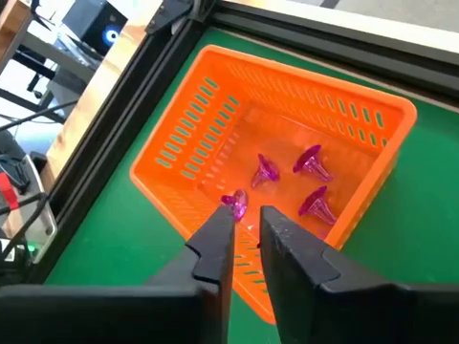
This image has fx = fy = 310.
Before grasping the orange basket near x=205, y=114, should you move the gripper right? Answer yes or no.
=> No
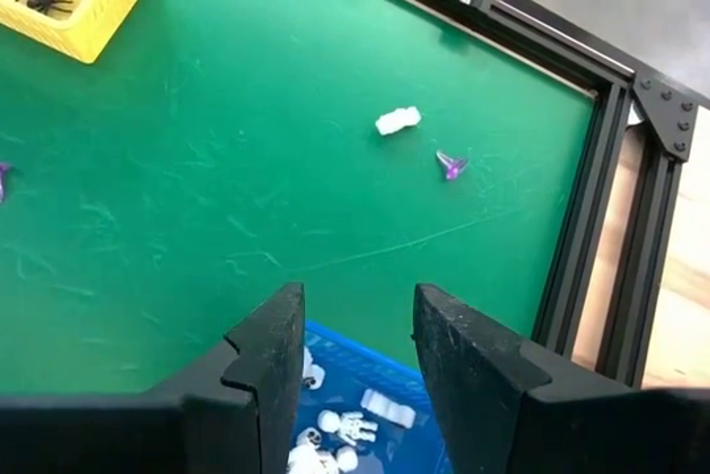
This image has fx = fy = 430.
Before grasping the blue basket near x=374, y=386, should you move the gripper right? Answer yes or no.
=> Yes
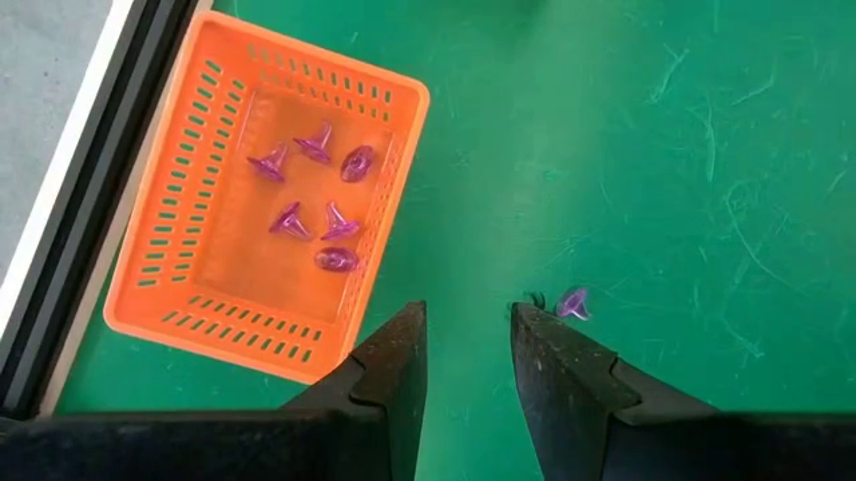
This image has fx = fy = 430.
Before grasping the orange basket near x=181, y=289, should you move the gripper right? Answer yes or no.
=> No
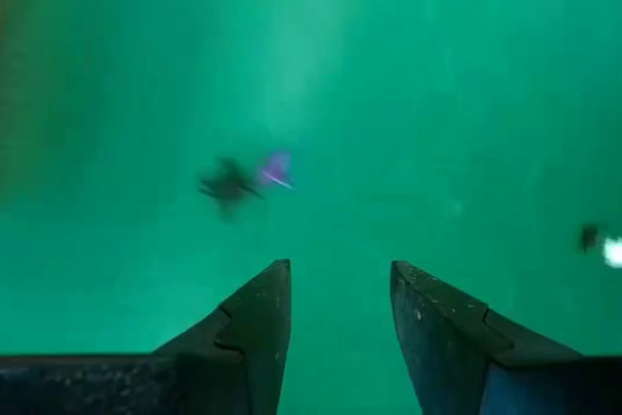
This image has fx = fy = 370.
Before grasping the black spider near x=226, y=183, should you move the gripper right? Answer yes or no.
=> No
